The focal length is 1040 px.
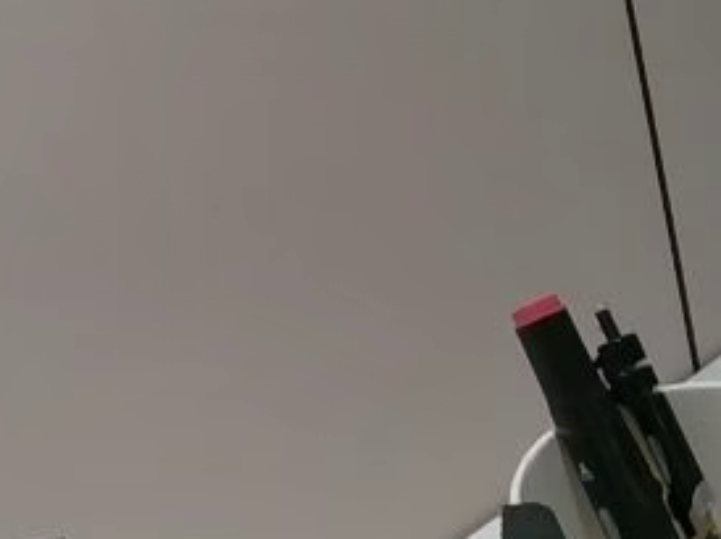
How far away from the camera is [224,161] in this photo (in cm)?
35.8

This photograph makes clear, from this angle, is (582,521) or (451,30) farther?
(451,30)

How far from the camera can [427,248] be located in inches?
16.48

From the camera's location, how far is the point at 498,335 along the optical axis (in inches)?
17.64

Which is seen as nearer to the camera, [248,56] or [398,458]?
[248,56]

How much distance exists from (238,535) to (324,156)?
143 millimetres

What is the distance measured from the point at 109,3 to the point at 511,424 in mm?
250

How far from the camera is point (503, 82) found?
0.431 metres

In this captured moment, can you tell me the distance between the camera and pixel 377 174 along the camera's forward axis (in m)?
0.398

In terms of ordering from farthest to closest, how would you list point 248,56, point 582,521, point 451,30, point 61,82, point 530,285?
point 530,285
point 451,30
point 248,56
point 61,82
point 582,521

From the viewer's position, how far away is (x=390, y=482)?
42.4 cm

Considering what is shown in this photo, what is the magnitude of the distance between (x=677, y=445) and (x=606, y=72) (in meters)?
0.220

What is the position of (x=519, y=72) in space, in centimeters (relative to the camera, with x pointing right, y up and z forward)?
(6.5, 8.2, 43.5)

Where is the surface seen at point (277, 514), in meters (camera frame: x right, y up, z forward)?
(-0.032, -0.091, 0.393)

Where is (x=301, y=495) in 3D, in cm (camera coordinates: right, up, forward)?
(-2.3, -8.5, 39.7)

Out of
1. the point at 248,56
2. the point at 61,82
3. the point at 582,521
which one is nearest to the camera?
the point at 582,521

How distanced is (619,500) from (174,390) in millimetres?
152

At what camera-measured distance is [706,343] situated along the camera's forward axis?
0.533 meters

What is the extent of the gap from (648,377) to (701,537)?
4.5 cm

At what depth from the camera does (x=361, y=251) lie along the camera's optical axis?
399 millimetres

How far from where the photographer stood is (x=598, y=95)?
465 mm

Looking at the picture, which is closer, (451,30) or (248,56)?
(248,56)

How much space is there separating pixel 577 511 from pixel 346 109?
0.169 meters
